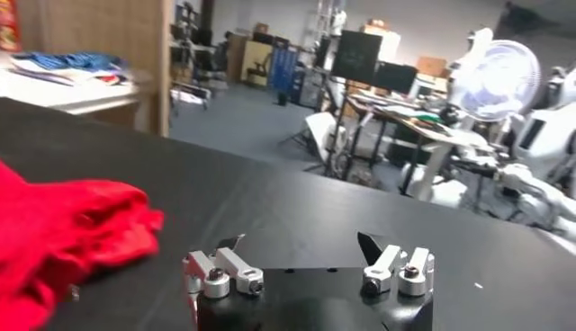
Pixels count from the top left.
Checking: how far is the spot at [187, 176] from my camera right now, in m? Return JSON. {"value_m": 0.482}
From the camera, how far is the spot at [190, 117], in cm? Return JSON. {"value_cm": 364.4}
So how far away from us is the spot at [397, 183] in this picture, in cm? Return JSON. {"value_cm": 305.2}
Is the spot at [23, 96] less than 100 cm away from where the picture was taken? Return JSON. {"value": true}
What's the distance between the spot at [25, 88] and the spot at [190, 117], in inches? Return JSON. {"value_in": 116.8}
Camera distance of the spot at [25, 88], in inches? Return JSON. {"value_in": 29.9}
